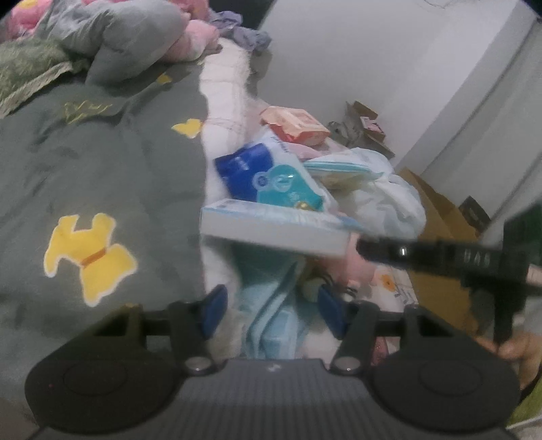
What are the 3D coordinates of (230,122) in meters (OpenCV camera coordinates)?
(-0.066, -0.171, 0.355)

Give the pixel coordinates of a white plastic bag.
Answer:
(383, 190)

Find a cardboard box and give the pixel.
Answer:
[437,210]

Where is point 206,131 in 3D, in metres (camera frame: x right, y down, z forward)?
(-0.091, -0.140, 0.314)

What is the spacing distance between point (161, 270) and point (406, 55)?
2433mm

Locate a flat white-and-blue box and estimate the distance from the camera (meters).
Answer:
(271, 230), 0.170 meters

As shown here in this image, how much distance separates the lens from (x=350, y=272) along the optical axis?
293mm

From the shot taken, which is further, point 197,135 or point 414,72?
point 414,72

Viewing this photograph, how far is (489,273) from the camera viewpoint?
0.389ft

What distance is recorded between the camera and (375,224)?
399 millimetres

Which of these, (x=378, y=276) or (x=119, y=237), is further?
(x=378, y=276)

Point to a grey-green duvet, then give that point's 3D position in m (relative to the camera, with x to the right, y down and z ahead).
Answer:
(102, 186), at (-0.150, -0.042, 0.182)

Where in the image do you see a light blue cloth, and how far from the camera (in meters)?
(271, 325), 0.216 meters

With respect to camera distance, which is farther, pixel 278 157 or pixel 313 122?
pixel 313 122

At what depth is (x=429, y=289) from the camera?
393mm

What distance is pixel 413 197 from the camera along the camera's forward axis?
1.303ft

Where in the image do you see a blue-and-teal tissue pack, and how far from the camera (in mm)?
[268, 176], 282 mm

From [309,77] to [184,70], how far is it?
163.6 centimetres

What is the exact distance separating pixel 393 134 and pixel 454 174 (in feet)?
2.00

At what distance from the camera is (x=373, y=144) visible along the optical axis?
1.77 meters

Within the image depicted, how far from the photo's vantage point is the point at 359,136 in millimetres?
1793

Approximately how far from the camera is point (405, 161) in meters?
1.74

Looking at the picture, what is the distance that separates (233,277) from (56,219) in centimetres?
15.6
